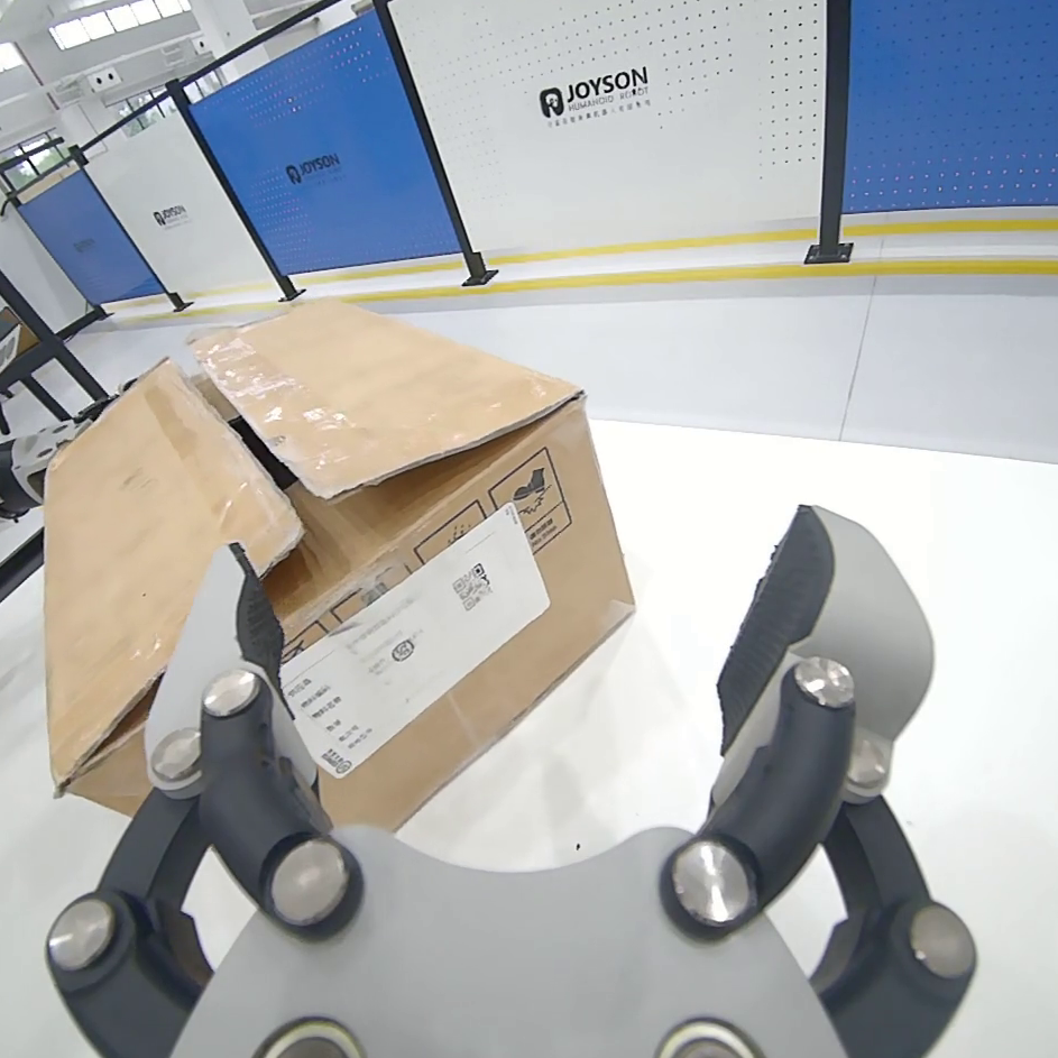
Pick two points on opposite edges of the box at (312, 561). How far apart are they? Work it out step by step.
Actual size ≈ 30.3 cm
Endpoints: (47, 544), (627, 582)
Size in pixels = √((627 − 47)² + (582 − 544)²) = 581 px
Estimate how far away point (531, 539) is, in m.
0.253
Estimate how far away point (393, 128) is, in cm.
218.8
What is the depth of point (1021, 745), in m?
0.235
